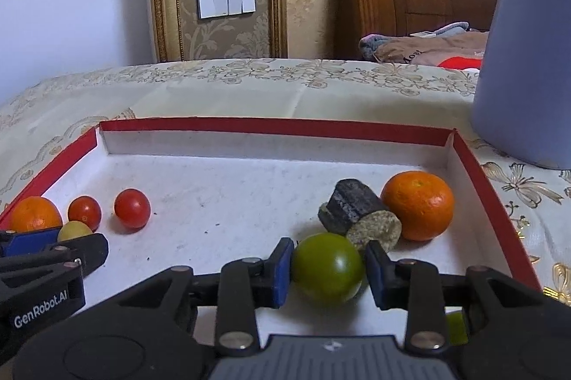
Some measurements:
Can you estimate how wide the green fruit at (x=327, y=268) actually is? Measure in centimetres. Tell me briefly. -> Something like 3.0 centimetres.
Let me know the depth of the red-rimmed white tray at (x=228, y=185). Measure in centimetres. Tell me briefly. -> Around 23.3 centimetres.
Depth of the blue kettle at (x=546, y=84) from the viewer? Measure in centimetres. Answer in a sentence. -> That's 24.8 centimetres.
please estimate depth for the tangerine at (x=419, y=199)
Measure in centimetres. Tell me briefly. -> Looks like 17.6 centimetres.
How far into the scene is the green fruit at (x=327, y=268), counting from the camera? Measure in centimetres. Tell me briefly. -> Close to 12.1 centimetres.
